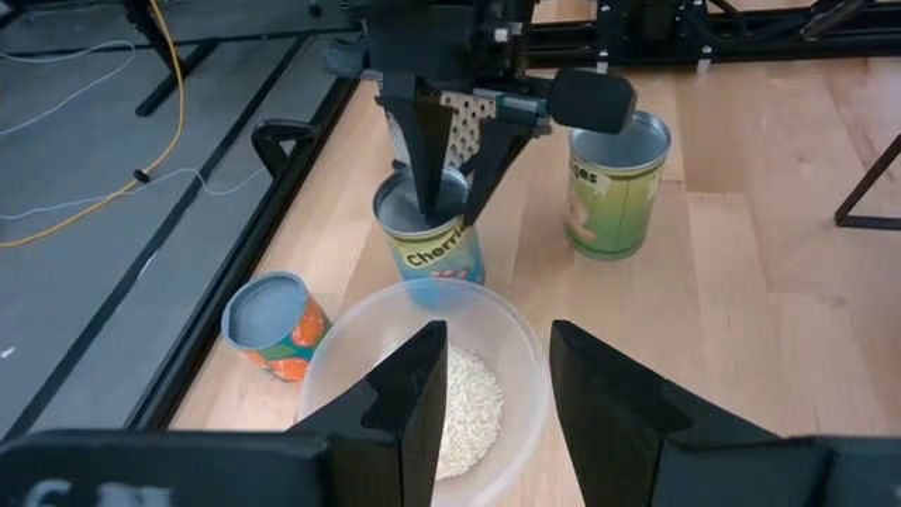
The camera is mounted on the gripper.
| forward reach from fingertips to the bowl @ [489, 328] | 0.187 m |
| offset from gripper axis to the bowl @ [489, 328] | Right 0.013 m, down 0.100 m |
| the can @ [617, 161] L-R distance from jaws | Right 0.100 m |
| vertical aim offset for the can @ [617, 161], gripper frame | Up 0.012 m |
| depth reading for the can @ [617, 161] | 0.310 m |
